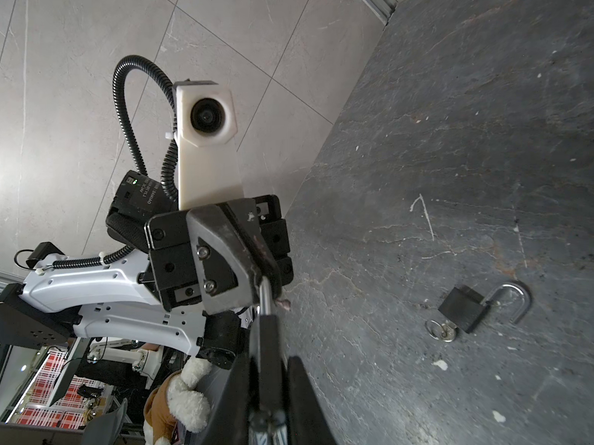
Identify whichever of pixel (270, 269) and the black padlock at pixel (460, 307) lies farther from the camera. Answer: The black padlock at pixel (460, 307) is further.
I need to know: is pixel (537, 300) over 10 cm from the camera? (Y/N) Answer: Y
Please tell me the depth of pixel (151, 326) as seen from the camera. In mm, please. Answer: Estimated at 392 mm.
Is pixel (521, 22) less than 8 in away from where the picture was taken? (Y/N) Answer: N
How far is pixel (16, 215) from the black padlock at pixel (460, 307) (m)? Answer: 0.875 m
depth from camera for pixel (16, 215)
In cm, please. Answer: Approximately 53.6 cm.
